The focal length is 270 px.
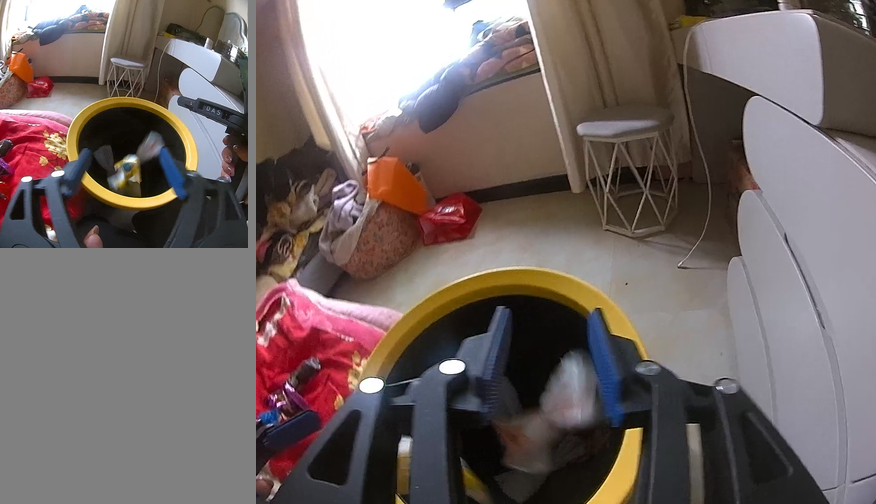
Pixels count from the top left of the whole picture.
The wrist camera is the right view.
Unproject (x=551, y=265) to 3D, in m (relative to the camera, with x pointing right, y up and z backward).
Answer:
(-0.054, -0.049, -1.051)

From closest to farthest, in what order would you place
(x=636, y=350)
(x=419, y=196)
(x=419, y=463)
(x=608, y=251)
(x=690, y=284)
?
(x=419, y=463) → (x=636, y=350) → (x=690, y=284) → (x=608, y=251) → (x=419, y=196)

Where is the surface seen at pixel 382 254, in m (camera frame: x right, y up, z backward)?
(-1.009, -0.018, -1.259)

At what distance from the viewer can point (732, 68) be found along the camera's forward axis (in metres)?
0.370

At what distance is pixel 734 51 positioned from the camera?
0.328 meters

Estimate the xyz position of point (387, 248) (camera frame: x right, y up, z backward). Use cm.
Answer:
(-97.7, 1.7, -127.3)

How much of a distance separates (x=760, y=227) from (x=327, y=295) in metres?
2.090

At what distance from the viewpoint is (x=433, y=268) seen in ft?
4.026

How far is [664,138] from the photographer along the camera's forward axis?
3.033ft

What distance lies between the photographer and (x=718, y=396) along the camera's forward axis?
2.57 inches

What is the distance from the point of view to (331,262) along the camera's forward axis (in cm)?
114.6

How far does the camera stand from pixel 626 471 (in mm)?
112

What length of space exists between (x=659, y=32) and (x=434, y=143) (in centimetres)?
128.2

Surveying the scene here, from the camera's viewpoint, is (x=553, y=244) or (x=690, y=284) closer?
(x=690, y=284)

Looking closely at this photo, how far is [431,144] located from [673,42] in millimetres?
1345

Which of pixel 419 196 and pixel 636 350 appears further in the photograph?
pixel 419 196

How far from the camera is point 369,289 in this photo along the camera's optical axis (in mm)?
1236

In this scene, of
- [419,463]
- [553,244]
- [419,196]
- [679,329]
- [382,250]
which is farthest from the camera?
[419,196]

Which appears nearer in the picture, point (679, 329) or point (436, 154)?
point (679, 329)

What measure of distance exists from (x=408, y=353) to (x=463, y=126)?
1.324 m

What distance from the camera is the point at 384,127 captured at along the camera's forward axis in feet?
4.225

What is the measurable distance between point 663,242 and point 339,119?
2021mm

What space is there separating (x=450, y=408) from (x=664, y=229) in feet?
3.412
